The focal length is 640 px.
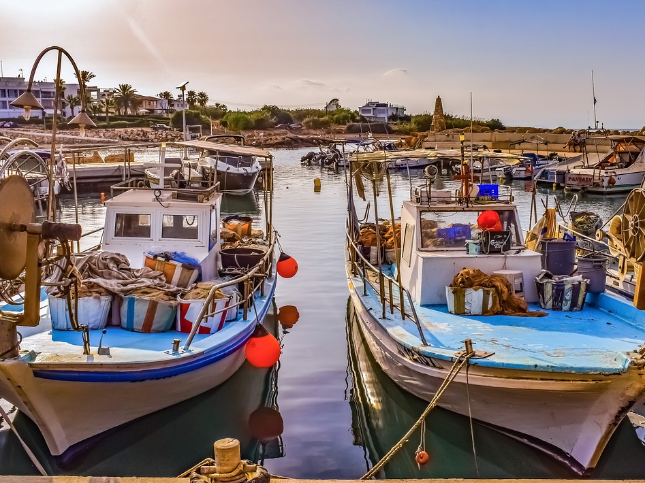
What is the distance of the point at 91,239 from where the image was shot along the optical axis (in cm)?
2342

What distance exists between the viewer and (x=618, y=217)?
630 centimetres

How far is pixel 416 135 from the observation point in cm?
7485

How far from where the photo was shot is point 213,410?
9564 millimetres

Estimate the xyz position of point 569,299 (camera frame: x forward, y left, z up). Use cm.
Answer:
(931, -364, -86)

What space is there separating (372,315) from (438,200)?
251cm

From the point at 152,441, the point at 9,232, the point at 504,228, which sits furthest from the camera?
the point at 504,228

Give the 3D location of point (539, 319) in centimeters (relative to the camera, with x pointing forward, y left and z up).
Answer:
(894, -307, -110)

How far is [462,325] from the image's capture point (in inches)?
344

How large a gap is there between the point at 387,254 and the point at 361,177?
1660mm

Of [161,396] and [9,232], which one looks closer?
[9,232]

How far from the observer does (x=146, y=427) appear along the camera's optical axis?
348 inches

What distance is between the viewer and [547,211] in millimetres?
14209

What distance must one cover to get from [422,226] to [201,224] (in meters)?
3.82

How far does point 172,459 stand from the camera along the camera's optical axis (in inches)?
325

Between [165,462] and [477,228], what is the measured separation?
5.93 meters

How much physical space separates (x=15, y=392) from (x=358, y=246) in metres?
7.75

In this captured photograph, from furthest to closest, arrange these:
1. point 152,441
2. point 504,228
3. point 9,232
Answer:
point 504,228
point 152,441
point 9,232

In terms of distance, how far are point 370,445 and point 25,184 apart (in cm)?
547

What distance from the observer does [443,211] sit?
10.6 meters

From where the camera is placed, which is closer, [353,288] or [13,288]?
[13,288]

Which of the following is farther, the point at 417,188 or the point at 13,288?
the point at 417,188

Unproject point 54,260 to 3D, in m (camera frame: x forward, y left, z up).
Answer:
(6.29, 2.56, -0.18)
